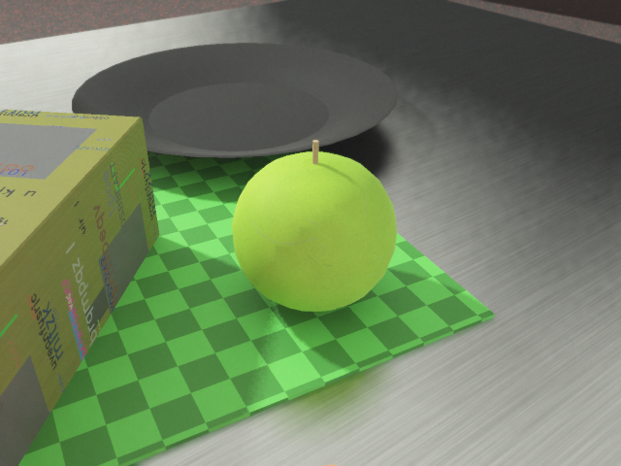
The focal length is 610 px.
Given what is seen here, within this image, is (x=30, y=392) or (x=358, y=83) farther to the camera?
(x=358, y=83)

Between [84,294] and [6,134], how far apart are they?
3.50 inches

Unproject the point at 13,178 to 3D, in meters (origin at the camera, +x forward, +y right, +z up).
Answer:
(0.247, -0.120, 0.022)

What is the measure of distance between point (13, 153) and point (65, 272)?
66 millimetres

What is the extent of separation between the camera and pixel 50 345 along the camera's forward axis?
23.1 cm

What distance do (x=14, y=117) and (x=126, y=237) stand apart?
0.266ft

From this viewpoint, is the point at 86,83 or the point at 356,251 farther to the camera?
the point at 86,83

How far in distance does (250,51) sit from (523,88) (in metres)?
0.25

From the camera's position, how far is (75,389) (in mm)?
246

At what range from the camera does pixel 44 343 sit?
226 millimetres

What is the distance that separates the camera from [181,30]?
2.307 ft

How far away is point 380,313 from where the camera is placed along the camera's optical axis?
287 mm

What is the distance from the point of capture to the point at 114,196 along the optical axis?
27.7 centimetres

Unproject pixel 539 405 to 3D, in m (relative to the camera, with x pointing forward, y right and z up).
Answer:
(0.244, 0.091, -0.068)

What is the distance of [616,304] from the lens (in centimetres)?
29.7

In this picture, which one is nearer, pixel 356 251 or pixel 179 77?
pixel 356 251

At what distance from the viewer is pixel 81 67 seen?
590 mm
